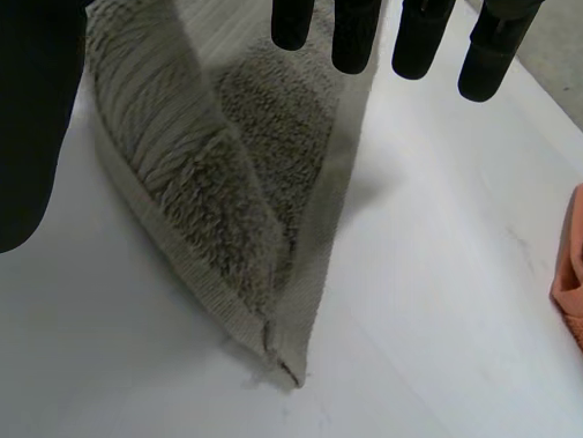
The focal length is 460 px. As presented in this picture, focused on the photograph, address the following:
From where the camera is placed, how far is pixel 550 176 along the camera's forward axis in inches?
13.89

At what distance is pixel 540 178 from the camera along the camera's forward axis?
0.34m

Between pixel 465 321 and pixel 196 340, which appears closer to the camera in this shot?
pixel 196 340

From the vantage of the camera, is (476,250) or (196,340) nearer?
(196,340)

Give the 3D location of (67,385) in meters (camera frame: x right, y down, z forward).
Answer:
(-0.051, 0.038, 0.101)

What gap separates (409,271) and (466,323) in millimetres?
36

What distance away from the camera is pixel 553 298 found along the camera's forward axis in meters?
0.25

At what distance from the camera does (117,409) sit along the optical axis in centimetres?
10.4

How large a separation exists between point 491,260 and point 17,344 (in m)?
0.21

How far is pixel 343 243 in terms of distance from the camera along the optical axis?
17.3 centimetres

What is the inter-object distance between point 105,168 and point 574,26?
580 mm

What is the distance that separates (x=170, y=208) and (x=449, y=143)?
19.3 centimetres

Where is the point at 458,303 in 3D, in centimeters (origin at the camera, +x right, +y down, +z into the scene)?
(7.2, 3.6, 19.9)

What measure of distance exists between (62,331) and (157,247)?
3.2 cm

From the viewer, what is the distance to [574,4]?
514 mm

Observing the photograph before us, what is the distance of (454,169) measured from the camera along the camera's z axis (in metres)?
0.26

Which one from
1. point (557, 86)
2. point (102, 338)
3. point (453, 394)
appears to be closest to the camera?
point (102, 338)

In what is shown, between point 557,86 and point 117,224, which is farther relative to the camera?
point 557,86

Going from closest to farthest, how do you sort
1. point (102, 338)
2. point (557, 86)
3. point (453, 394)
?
point (102, 338)
point (453, 394)
point (557, 86)

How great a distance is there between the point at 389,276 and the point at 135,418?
0.11 m

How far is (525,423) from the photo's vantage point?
18.8 centimetres

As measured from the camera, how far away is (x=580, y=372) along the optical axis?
232mm

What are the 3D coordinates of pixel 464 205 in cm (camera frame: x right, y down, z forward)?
(9.2, -0.7, 24.4)
